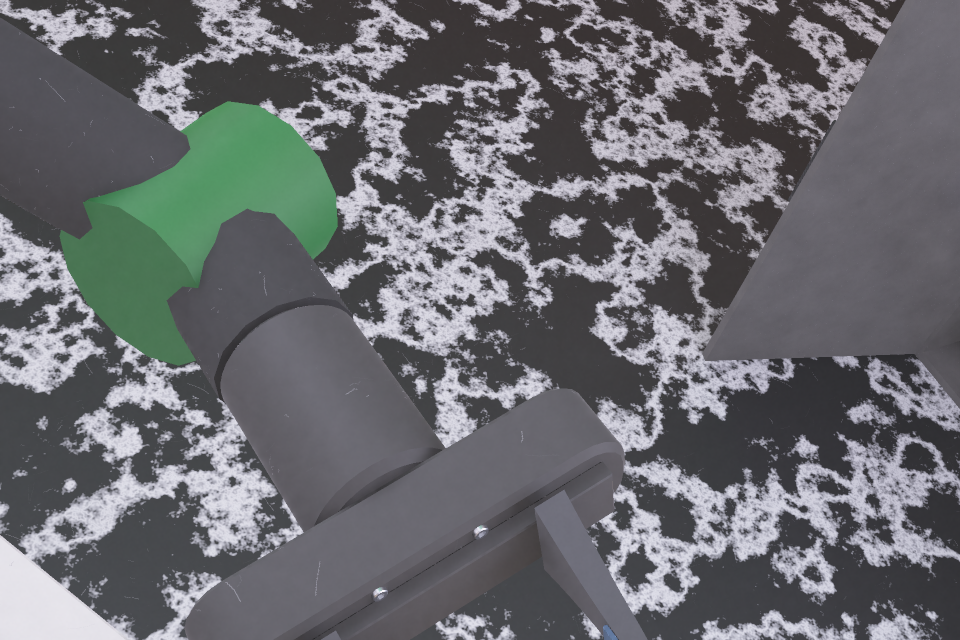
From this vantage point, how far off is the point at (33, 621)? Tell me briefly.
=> 712 mm.
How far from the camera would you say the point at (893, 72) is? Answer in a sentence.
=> It's roughly 1475 mm from the lens.
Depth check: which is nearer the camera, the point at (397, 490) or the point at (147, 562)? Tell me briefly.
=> Looks like the point at (397, 490).
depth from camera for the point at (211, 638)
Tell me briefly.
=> 360 mm.
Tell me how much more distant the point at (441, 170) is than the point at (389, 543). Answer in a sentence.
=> That's about 1633 mm.
